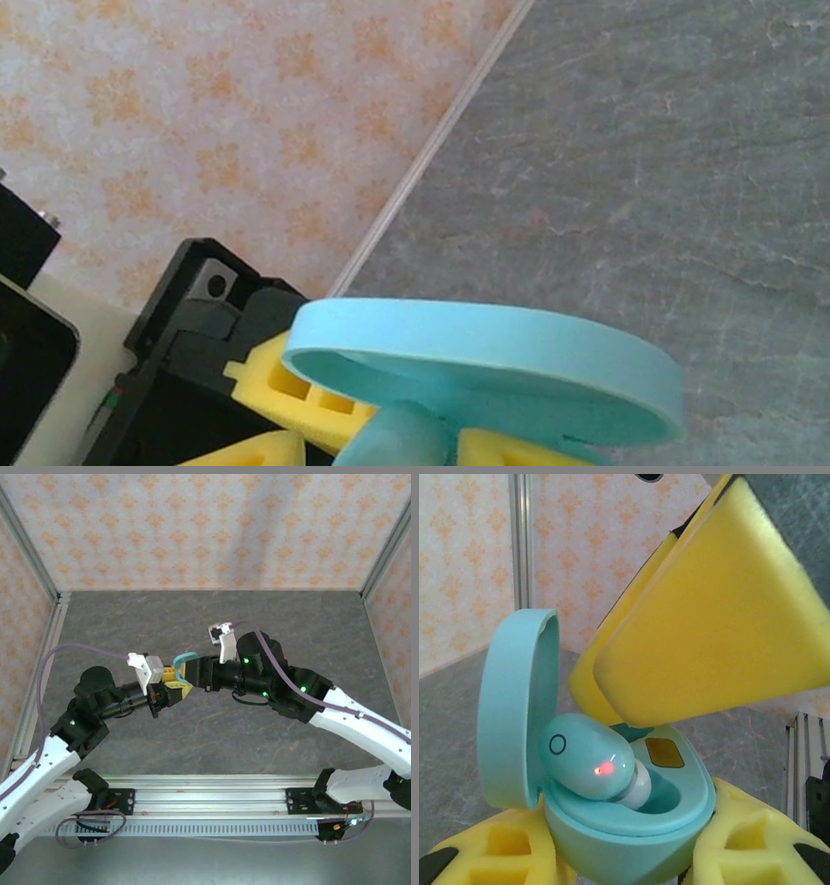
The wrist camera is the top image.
Input: What would it take, sideways and vertically, for the arm to point at the earbud at 397,461, in centimeters?
Output: right 0.2 centimetres; down 0.3 centimetres
